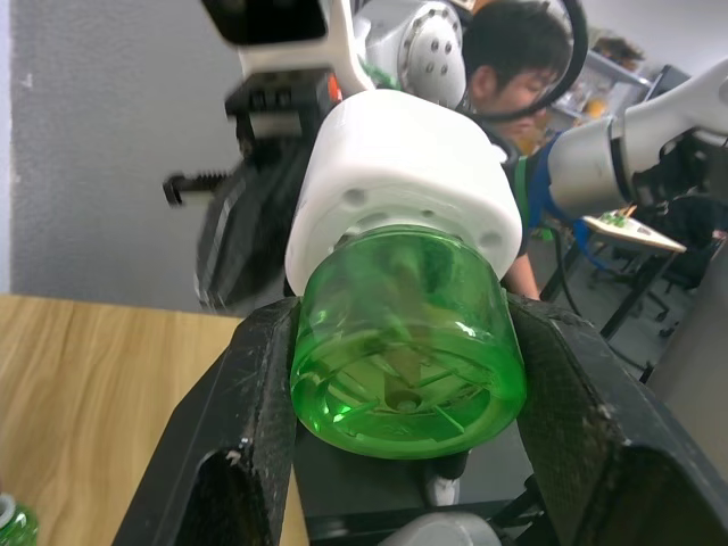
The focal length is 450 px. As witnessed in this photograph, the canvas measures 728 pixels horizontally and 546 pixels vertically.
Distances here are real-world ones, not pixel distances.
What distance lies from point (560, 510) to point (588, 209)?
287 millimetres

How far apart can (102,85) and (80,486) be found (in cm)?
51.9

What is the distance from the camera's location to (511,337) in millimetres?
81

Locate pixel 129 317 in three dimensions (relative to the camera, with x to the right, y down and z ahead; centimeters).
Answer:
(-25.5, 5.0, 48.7)

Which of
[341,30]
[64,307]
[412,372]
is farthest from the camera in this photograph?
[64,307]

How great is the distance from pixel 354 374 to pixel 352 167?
0.04 m

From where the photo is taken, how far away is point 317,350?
7.6 cm

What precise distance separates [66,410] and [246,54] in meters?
0.35

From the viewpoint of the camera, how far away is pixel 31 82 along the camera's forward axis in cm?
57.0

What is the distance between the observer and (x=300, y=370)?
0.255 feet

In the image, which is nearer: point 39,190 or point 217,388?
point 217,388

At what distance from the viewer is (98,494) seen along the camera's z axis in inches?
12.53

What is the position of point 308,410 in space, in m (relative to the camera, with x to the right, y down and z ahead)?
(-0.010, 0.026, 0.084)

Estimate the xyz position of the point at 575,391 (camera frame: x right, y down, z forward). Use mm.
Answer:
(31, 18, 65)

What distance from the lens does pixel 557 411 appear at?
0.07m

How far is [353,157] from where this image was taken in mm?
96

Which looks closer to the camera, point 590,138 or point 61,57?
point 590,138

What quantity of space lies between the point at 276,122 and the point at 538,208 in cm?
23.5

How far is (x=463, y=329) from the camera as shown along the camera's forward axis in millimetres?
75

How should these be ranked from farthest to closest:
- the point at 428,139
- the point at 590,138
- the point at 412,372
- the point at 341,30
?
the point at 590,138 → the point at 341,30 → the point at 428,139 → the point at 412,372

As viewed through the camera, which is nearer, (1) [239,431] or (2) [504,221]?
(1) [239,431]

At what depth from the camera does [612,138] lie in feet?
0.94

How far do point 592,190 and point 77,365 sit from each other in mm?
458
